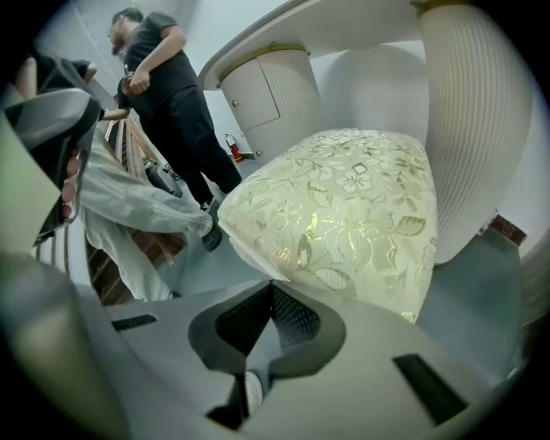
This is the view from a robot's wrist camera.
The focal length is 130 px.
What is the distance between the camera and pixel (277, 118)?
[a] 27.8 inches
[b] 9.1 inches
[c] 48.6 inches
[d] 15.9 inches
[d] 15.9 inches
So how far is pixel (380, 124) from pixel (310, 299)?
[a] 146.9 inches
[b] 69.9 inches
[c] 15.8 inches
[d] 33.2 inches
[d] 33.2 inches
How far is pixel (308, 127) from where the picture was taken?
[a] 17.2 inches
[b] 9.7 inches
[c] 5.5 inches
[a] 17.2 inches
What's the depth to pixel (310, 299)?
[a] 3.0 inches
[b] 5.9 inches
[a] 3.0 inches
Tell me the distance between the camera and pixel (380, 124).
[a] 9.1 inches
[b] 18.6 inches
[b] 18.6 inches
What's the camera depth reading for pixel (292, 124)?
[a] 24.6 inches
[b] 11.1 inches
[c] 36.8 inches
[d] 16.5 inches
[d] 16.5 inches
